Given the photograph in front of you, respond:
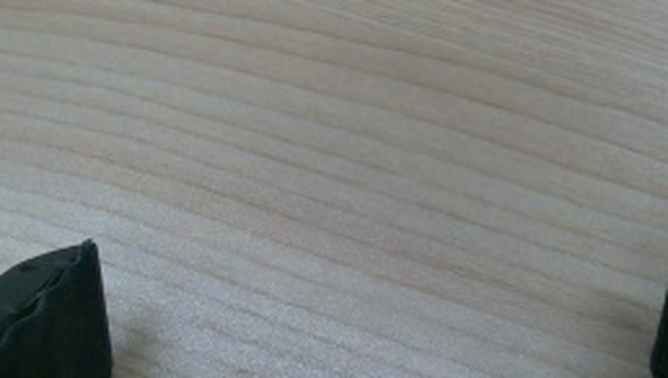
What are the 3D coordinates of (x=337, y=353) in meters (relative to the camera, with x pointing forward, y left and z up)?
(0.096, -0.001, -0.029)

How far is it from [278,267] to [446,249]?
0.032 meters

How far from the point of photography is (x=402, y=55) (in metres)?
0.130

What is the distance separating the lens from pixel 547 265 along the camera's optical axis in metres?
0.104

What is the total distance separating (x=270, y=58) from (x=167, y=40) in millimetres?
25

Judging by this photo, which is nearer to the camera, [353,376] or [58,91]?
[353,376]

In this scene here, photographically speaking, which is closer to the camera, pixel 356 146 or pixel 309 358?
pixel 309 358

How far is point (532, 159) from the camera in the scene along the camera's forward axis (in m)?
0.116

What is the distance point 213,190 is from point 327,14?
0.053m

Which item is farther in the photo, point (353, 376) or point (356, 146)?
point (356, 146)

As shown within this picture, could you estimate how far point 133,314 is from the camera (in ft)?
0.326

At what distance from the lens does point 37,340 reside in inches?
2.61

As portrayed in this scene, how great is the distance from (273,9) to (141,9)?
0.032 meters

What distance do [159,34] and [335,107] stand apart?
0.151 ft

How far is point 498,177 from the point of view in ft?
0.373

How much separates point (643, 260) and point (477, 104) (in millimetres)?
45

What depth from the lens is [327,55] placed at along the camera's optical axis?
5.11 inches

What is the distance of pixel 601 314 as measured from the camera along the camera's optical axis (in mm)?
99

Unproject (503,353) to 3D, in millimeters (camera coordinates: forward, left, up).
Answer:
(96, -30, -29)

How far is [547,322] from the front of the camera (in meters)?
0.099

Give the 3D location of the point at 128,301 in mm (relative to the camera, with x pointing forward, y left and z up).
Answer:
(101, 38, -21)
